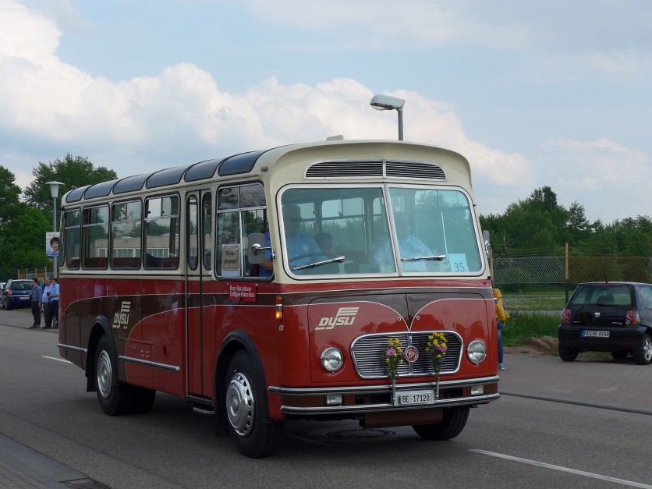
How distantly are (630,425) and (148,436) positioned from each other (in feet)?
17.7

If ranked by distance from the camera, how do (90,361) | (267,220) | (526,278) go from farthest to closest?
(526,278) > (90,361) > (267,220)

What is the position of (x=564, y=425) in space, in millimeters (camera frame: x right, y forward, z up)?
(2685, 11390, -2038)

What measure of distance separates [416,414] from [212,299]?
2298 mm

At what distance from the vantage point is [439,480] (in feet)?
26.9

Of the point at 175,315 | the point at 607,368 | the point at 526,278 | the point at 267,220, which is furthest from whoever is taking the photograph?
the point at 526,278

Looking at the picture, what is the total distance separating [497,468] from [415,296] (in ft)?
5.36

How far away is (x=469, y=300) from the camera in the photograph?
30.5 feet

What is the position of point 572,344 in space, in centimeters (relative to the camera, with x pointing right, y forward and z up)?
(475, 1950, -193)

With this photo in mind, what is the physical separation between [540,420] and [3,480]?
243 inches

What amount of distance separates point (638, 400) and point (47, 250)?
2244cm

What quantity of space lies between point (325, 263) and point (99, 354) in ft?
16.6

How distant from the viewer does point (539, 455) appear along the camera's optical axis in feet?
30.7

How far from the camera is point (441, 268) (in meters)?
9.35

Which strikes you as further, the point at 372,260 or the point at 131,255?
the point at 131,255

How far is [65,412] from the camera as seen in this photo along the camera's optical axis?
1279cm

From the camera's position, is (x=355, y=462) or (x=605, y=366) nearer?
(x=355, y=462)

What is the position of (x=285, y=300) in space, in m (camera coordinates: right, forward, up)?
(-0.35, 8.63, -0.48)

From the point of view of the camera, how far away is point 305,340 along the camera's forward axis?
8.51 m

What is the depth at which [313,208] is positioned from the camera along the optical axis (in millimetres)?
9041

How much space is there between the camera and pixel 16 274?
232 ft

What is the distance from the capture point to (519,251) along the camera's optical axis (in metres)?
30.0

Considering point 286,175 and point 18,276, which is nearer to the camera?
point 286,175
